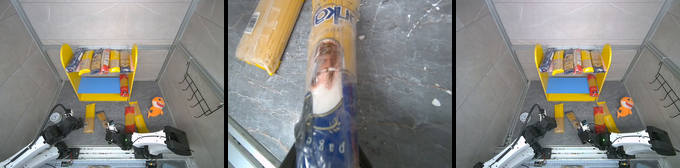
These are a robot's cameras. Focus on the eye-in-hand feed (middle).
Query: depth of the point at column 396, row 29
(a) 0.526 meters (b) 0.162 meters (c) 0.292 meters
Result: b
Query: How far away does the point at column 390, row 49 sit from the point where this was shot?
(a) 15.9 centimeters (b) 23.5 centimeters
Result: a
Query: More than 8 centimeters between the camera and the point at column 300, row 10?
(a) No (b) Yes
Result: b
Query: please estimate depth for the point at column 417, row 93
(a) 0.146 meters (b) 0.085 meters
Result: a
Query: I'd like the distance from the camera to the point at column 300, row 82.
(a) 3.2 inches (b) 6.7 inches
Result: b
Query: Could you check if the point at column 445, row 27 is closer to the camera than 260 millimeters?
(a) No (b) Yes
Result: b
